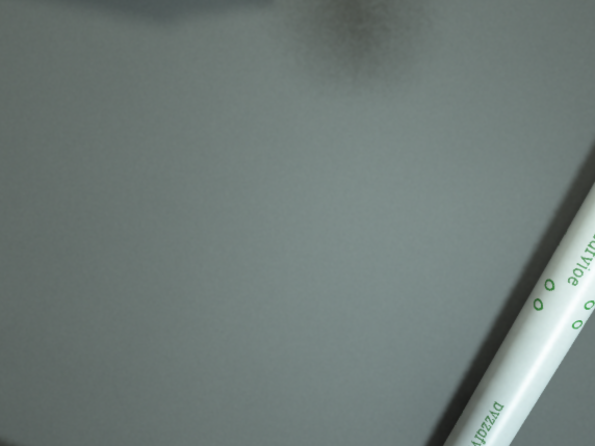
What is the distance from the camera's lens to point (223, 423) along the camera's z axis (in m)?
0.19

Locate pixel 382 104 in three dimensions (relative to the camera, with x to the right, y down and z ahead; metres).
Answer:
(0.018, -0.025, 0.152)

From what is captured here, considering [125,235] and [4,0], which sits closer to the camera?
[4,0]

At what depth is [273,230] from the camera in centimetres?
16.5

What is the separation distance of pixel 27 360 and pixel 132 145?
6.6 centimetres

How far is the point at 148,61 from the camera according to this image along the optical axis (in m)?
0.15

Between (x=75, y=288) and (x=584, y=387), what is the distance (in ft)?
0.41

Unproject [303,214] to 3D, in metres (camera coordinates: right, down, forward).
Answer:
(0.001, -0.002, 0.163)

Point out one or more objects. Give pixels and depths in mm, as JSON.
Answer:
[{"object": "marker", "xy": [574, 279], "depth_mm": 153}]

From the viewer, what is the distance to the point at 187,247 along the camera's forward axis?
168mm

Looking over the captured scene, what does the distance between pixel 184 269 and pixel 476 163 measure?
71 millimetres

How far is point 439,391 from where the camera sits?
0.598 ft

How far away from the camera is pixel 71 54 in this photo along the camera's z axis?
15.0 centimetres

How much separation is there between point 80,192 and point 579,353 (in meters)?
0.12

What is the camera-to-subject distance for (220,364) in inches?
7.15

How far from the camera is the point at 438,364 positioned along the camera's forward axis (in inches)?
7.04
